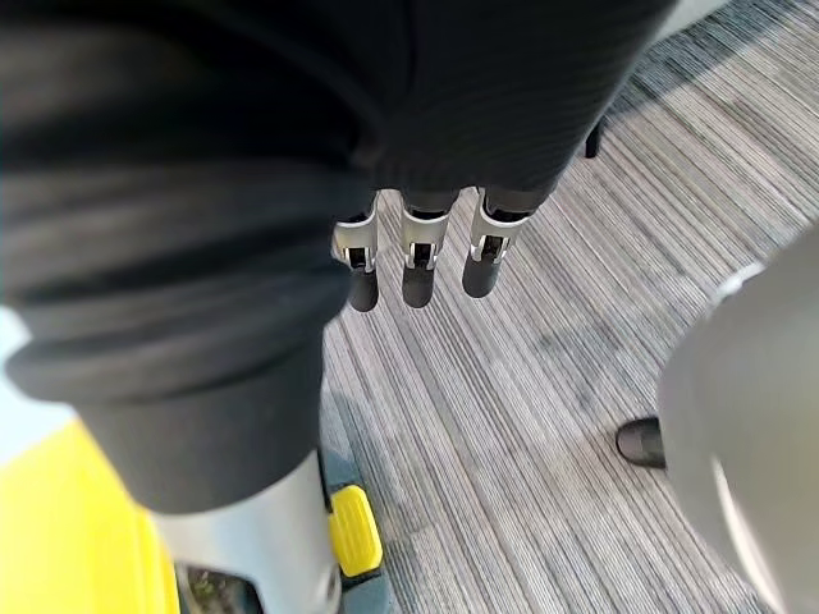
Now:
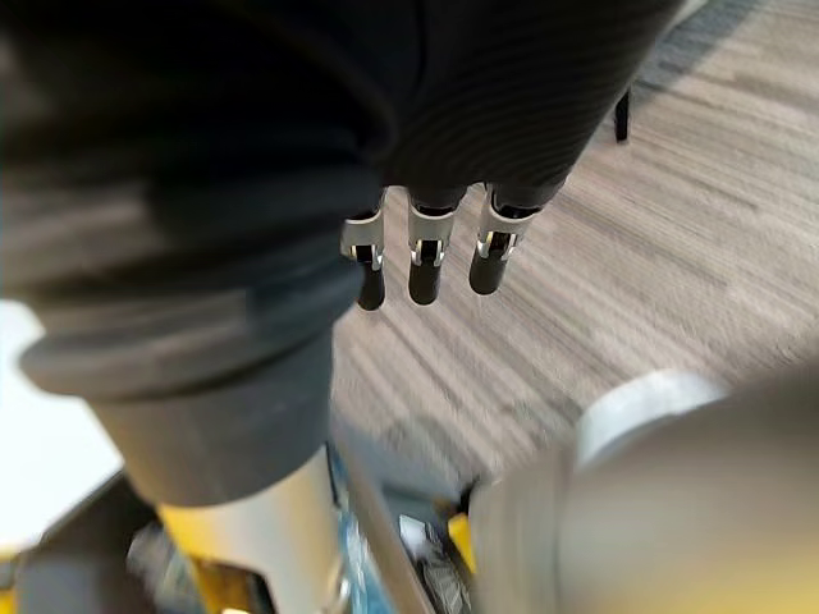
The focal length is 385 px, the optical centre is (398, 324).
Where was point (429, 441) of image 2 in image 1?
[347, 415]
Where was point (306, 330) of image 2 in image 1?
on the gripper
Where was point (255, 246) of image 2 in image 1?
on the gripper
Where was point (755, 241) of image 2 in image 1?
[668, 304]
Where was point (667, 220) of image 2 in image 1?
[600, 259]
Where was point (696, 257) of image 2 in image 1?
[609, 306]
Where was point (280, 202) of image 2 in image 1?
on the gripper
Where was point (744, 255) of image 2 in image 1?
[651, 315]
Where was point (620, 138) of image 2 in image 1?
[593, 150]
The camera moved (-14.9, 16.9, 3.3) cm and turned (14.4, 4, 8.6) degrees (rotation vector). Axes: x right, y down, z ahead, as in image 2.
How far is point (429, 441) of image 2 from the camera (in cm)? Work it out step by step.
Same point in image 1: (347, 415)
Lens distortion: small
Without the rotation = (347, 415) rotated by (-14.4, -4, -8.6) degrees = (336, 537)
Shift in y = 537 - 441 = 96 px
Pixels from centre = 537 - 324 = 213 px
Depth = (focal length * move down - pixels from centre * move ahead) / shift = (385 * 16.9 - 213 * 3.3) / 96 = (6506.5 - 702.9) / 96 = 5803.6 / 96 = 60.5 cm
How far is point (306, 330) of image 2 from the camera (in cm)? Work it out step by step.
Same point in image 1: it moves with the camera, so can't triangulate
Depth by eye ~ 6.1 cm
